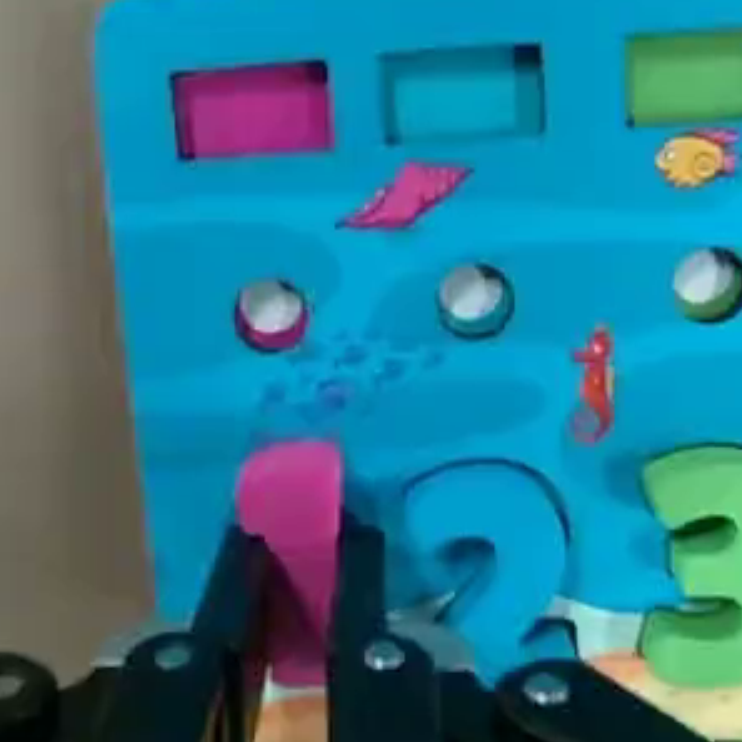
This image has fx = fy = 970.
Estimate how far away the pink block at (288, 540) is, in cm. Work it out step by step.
Real size: about 3.9 cm
Endpoints: (288, 443), (288, 683)
Size in pixels = 683 - 443 = 240 px
Distance from the camera = focal length * real size / size in pixels = 970 * 3.9 / 240 = 15.8 cm
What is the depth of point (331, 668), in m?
0.12
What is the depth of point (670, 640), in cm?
16.9
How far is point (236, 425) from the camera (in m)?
0.17
